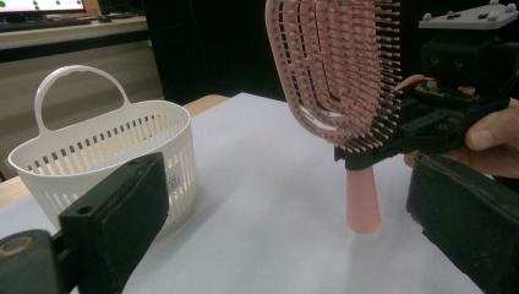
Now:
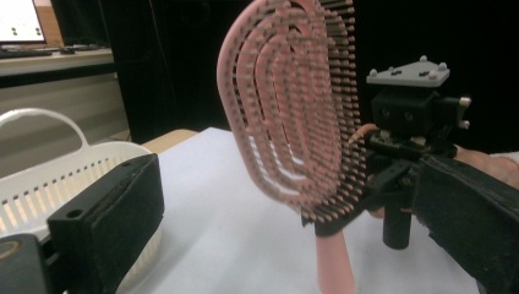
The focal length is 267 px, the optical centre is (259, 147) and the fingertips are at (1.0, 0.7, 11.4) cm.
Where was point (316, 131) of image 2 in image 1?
[355, 70]
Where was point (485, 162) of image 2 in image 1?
out of view
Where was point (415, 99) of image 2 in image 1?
[469, 45]
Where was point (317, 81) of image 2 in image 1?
[360, 21]
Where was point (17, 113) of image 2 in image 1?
[68, 69]
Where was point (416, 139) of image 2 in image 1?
[465, 88]
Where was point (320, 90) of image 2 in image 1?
[362, 29]
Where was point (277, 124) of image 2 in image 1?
[317, 61]
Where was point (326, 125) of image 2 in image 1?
[365, 64]
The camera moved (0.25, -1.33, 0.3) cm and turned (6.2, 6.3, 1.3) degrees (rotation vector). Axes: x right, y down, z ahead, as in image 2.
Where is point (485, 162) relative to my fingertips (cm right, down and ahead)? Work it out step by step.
Same point in image 1: out of view, so can't triangulate
Depth ≈ 21.0 cm
Right of the camera ≈ 18.0 cm
Down from the camera ≈ 1.2 cm
Offset = (right, down, depth) − fingertips = (18.0, 1.2, 21.0) − (1.0, 0.7, 11.4) = (17.0, 0.5, 9.6) cm
Between the fingers? no
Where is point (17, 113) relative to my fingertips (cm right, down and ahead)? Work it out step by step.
Same point in image 1: (68, 69)
Lens distortion: small
Corrected for the turn = (68, 69) rotated by (-6.2, -6.3, -1.3) degrees = (24, 99)
Disparity in y = 99 − 113 = -14 px
Pixels from centre = 99 − 147 = -48 px
Depth = (focal length × move down − pixels from centre × move ahead) ÷ disparity = (267 × (-1.33) − (-48) × 0.3) ÷ (-14) = (-355.11 − (-14.4)) ÷ (-14) = -340.71 ÷ (-14) = 24.3 cm
Right of the camera ≈ -22.3 cm
Down from the camera ≈ -3.1 cm
Offset = (right, down, depth) − fingertips = (-22.3, -3.1, 24.3) − (1.0, 0.7, 11.4) = (-23.3, -3.8, 12.9) cm
Between the fingers? no
